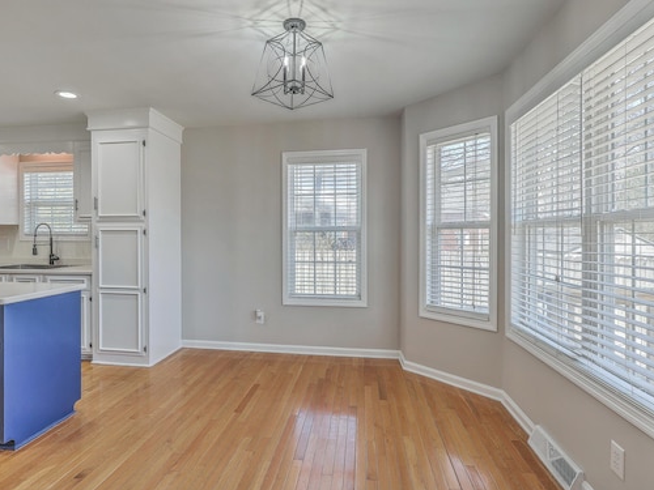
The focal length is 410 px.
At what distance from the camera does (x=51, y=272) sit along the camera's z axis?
12.9ft

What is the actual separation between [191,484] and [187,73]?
9.04 feet

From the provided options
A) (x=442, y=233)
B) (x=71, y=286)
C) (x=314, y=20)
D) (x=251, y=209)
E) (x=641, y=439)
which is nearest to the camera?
(x=641, y=439)

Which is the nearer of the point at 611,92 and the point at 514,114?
the point at 611,92

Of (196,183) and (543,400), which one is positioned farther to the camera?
(196,183)

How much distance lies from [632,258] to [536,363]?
113 cm

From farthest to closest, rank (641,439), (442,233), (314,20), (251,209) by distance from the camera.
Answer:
1. (251,209)
2. (442,233)
3. (314,20)
4. (641,439)

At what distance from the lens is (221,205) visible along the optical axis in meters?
4.54

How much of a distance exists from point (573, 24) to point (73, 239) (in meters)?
5.00

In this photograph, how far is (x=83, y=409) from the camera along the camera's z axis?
294cm

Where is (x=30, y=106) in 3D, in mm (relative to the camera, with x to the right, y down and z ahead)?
(-2838, -1326, 3658)

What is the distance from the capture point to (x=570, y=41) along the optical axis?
228 centimetres

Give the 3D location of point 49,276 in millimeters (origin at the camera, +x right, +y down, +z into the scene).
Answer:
(-2843, 322, 3952)

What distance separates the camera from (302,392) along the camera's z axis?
11.2ft

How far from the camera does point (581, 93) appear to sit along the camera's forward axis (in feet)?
7.26

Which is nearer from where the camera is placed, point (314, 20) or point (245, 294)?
point (314, 20)

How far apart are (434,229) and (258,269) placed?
1927mm

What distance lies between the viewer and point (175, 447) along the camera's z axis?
2465 mm

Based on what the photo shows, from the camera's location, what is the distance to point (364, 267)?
14.4 ft

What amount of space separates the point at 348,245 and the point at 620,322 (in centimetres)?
276

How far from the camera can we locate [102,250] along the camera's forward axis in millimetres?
3955

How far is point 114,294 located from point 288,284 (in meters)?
1.79

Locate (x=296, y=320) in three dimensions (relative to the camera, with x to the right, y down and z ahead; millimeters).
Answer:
(-353, 833, 4503)
